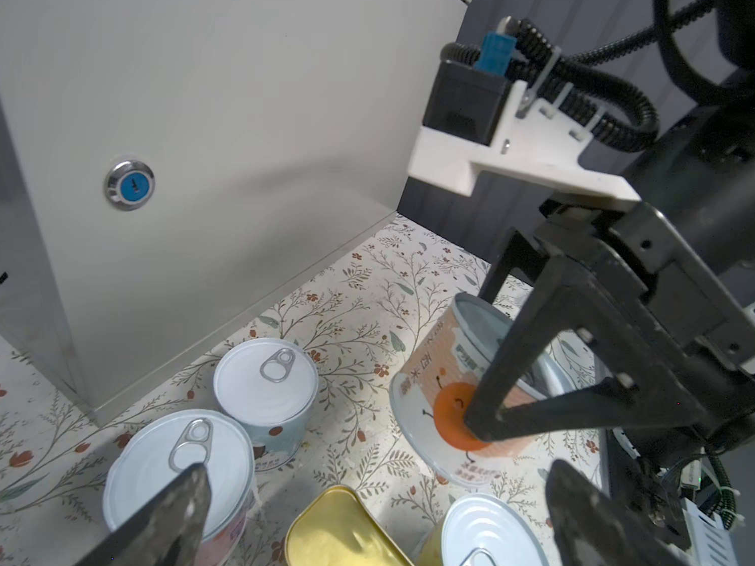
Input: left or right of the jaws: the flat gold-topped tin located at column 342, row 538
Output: left
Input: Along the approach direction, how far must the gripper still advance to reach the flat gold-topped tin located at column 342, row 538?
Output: approx. 0.058 meters
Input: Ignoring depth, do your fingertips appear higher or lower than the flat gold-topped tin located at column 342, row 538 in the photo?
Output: higher
